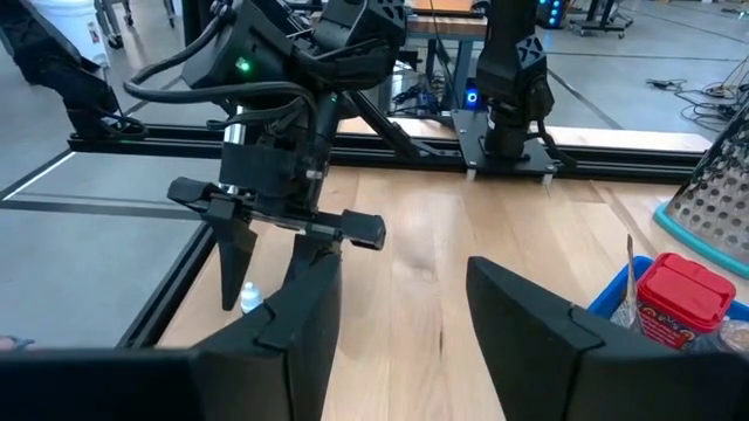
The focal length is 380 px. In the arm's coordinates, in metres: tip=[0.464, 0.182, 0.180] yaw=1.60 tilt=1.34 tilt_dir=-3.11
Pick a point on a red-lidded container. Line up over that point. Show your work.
Red-lidded container: at (686, 291)
Going straight down, the gripper lands: below the image
Error right in the image ≈ 0.203 m
Error up in the image ≈ 0.102 m
Image right, in the arm's axes = (cos(yaw), sin(yaw)) = (cos(1.60), sin(1.60)) = (-0.029, 1.000)
Image up, in the arm's axes = (-sin(yaw), cos(yaw)) = (-1.000, -0.029)
Move = error right * image right + error up * image up = 0.203 * (-0.029, 1.000) + 0.102 * (-1.000, -0.029) = (-0.108, 0.200) m
Goal = tip + move = (0.464, 0.182) + (-0.108, 0.200) = (0.356, 0.382) m
Length of the move = sqrt((-0.108)^2 + 0.200^2) = 0.227 m
Lined up before moving (within 0.02 m)? 0.227 >= 0.02, so no
